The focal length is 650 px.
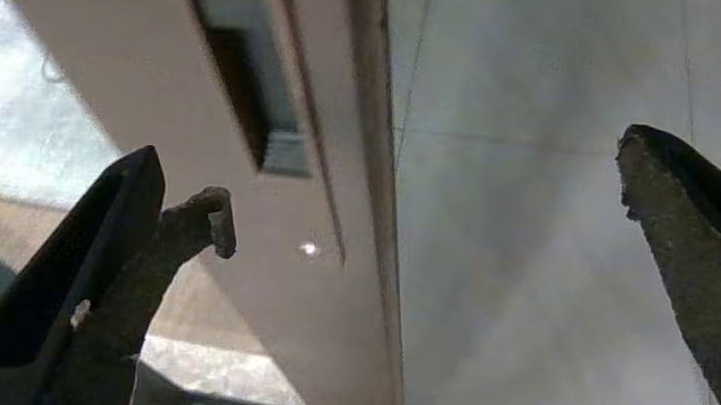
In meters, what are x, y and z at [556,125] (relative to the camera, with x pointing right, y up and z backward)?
(0.437, 0.174, -1.459)

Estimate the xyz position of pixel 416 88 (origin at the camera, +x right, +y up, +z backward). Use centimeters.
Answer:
(13.1, 27.1, -152.9)

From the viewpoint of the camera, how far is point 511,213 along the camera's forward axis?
1.387 meters

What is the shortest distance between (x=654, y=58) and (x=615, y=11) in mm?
161

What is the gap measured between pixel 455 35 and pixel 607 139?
438mm

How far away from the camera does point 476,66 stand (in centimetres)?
154.2

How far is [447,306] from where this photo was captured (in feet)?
4.324

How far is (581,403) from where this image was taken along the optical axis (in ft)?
4.064

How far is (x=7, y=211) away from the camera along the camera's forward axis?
1485mm

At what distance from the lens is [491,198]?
140.2 centimetres

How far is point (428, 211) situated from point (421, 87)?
31.7 centimetres

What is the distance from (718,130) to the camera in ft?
4.661

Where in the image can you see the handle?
(252, 83)

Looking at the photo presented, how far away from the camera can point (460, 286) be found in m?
1.334

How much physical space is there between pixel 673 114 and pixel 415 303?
0.720 meters
